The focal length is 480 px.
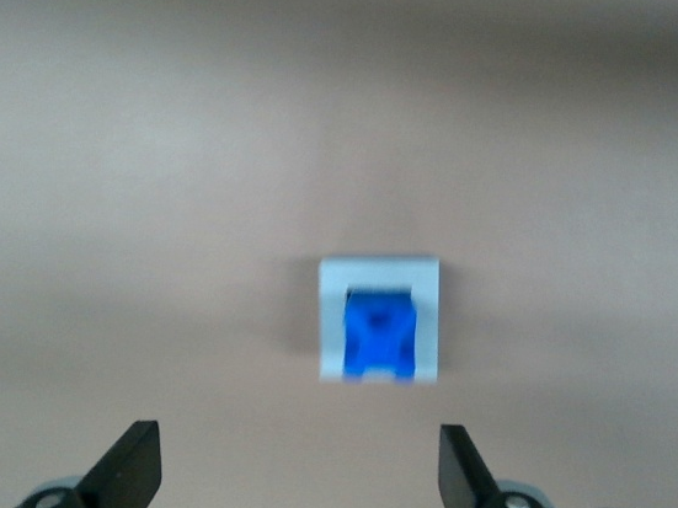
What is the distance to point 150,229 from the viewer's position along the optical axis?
0.46 metres

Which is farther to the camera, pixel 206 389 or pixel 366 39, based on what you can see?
pixel 206 389

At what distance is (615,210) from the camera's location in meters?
0.42

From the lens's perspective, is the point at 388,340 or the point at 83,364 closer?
the point at 388,340

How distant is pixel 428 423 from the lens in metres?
0.44

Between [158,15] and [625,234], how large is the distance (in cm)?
47.1

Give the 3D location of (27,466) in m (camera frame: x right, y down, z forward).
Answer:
(-0.322, 0.220, 0.481)

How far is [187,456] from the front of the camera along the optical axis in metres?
0.47

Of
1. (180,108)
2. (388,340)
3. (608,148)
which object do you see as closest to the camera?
(388,340)

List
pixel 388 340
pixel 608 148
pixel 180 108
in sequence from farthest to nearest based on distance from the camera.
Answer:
pixel 180 108 → pixel 608 148 → pixel 388 340

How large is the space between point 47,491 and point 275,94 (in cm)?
39.2

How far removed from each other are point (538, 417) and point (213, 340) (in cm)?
31.4

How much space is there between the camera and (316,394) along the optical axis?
451 mm

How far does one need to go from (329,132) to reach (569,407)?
0.34 meters

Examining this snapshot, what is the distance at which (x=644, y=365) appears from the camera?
0.42 meters

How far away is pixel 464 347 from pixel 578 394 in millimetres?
112

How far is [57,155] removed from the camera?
18.04 inches

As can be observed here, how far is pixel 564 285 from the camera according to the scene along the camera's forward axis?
426 mm

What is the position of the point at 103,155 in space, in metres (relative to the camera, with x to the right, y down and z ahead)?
(-0.226, -0.095, 0.454)

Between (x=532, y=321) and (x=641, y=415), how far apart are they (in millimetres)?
131

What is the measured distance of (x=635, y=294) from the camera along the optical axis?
0.42m

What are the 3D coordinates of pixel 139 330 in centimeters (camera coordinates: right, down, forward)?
(-19.6, 7.5, 46.2)

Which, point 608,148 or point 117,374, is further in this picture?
point 117,374
